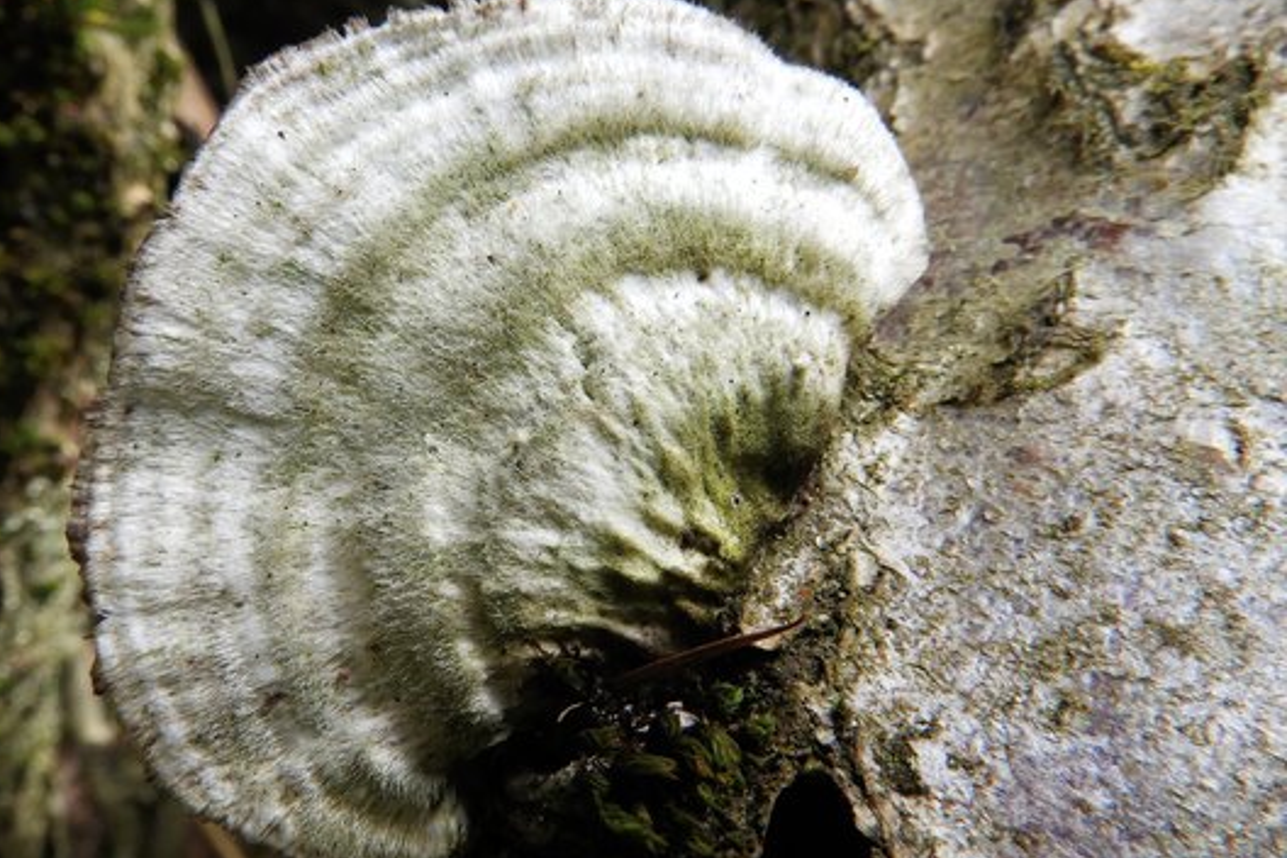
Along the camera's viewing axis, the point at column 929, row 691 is 76 millimetres out.
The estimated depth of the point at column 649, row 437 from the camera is 80 millimetres.
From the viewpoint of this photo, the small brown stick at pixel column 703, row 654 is 80 millimetres away.
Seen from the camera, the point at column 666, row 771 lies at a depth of 78 millimetres.
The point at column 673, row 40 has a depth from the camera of 82 millimetres.
